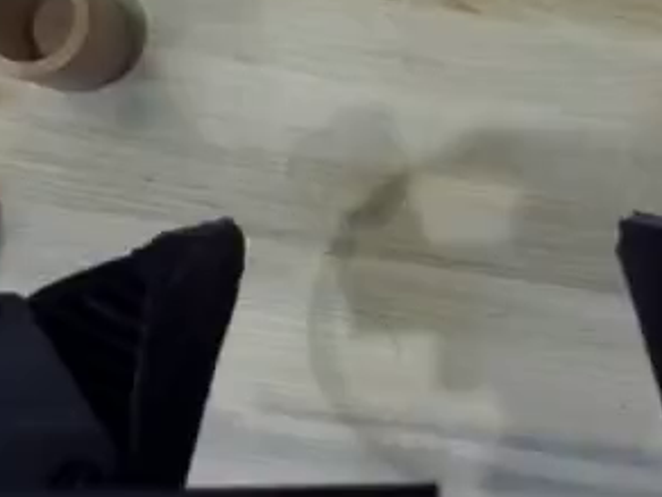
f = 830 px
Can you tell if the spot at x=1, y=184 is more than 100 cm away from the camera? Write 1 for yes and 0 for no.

0

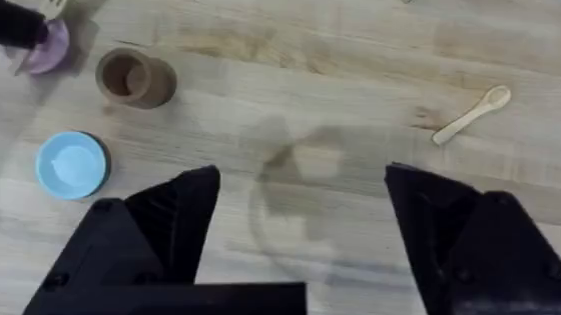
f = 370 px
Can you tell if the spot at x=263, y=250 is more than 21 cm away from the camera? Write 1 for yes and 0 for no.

1

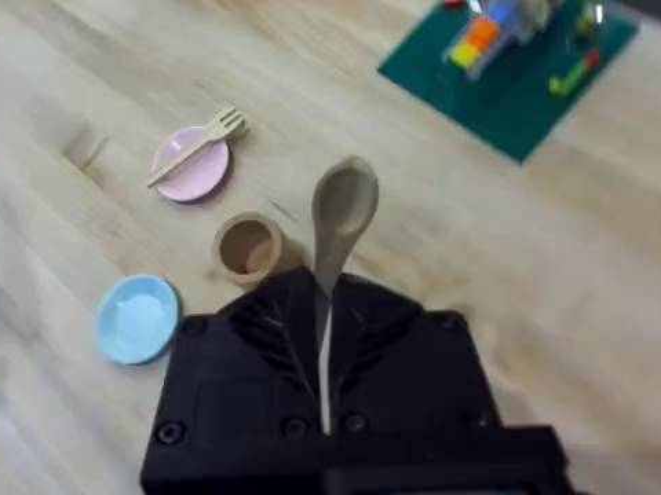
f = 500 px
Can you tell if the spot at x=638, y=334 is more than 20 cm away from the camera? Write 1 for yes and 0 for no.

1

